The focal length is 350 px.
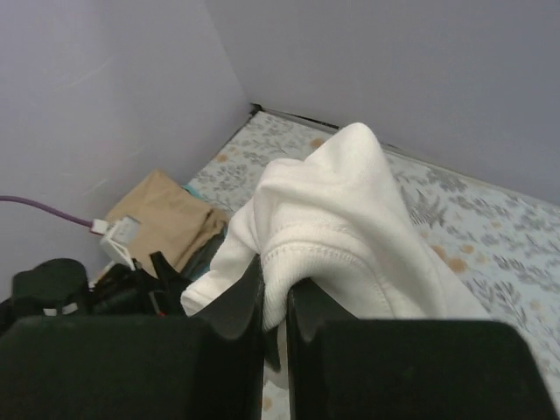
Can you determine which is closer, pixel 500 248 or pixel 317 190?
pixel 317 190

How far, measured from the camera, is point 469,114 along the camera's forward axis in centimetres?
59.4

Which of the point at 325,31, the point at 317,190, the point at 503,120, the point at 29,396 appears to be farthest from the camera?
the point at 325,31

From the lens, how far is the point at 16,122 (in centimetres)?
60.7

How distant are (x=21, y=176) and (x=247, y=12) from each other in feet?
1.866

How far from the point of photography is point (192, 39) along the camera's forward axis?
2.657ft

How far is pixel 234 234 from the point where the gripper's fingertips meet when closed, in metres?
0.022

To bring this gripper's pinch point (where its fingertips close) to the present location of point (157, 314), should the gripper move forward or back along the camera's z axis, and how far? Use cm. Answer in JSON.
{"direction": "forward", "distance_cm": 29.2}

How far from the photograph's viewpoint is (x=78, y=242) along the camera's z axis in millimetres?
776

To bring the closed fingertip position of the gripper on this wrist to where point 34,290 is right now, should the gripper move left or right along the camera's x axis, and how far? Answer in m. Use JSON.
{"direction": "left", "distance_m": 0.253}

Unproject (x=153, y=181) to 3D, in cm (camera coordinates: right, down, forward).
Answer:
(-28.5, -7.3, 77.2)

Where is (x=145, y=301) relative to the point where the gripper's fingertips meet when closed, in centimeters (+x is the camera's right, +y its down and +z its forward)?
(-17.1, 9.3, 28.9)

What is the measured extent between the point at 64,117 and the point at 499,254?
833mm

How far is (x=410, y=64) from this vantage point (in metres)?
0.600

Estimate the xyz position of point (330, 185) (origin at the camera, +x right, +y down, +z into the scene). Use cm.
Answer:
(1.9, -1.0, 12.9)

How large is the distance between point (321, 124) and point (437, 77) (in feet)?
1.132

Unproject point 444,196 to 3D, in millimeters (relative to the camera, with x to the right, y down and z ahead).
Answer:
(317, -34, 663)

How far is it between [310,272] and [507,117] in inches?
23.51

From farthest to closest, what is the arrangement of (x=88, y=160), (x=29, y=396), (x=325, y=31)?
1. (x=88, y=160)
2. (x=325, y=31)
3. (x=29, y=396)

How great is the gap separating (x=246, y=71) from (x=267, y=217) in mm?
876

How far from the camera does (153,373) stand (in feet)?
0.101

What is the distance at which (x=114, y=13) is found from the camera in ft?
2.171

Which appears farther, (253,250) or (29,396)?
(253,250)

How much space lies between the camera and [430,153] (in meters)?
0.726

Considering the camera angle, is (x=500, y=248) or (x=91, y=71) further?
(x=91, y=71)

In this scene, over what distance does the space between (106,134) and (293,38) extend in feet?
1.481

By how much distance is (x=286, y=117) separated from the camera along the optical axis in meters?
0.943
